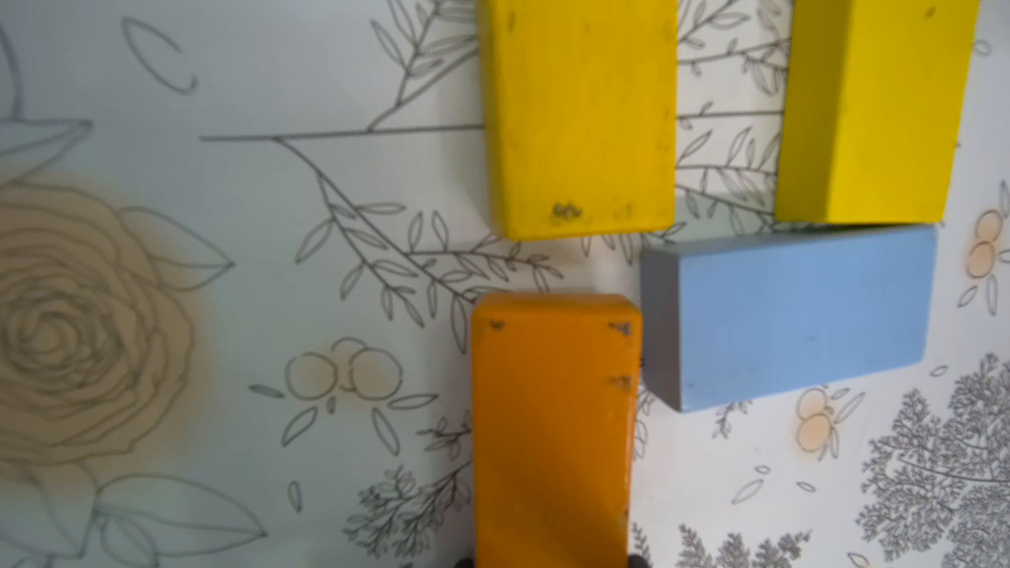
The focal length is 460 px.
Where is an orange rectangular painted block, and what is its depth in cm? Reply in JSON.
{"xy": [551, 423], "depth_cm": 7.8}
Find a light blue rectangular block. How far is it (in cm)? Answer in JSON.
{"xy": [789, 315], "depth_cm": 8.9}
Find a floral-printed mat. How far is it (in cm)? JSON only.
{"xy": [93, 336], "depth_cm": 7.2}
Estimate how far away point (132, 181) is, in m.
0.069
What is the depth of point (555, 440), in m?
0.079
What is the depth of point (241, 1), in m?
0.068
